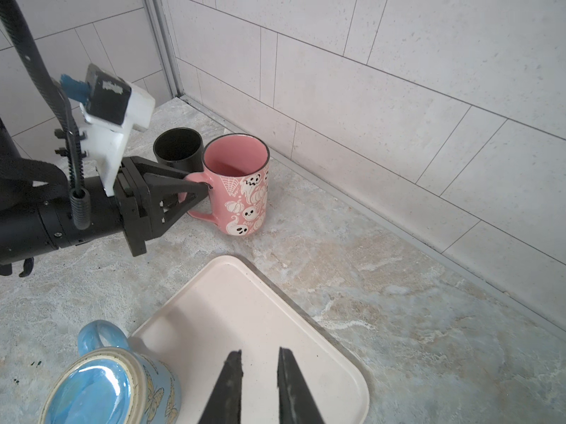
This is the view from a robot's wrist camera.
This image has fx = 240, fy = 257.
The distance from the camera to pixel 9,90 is 42.0 centimeters.
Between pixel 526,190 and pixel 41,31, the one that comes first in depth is pixel 526,190.
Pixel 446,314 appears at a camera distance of 35.9 centimeters.
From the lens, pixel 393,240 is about 42.5 centimeters away.
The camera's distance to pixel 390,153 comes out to 40.6 centimeters.
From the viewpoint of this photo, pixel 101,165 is 19.8 centimeters away.
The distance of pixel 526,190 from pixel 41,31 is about 80.9 centimeters.
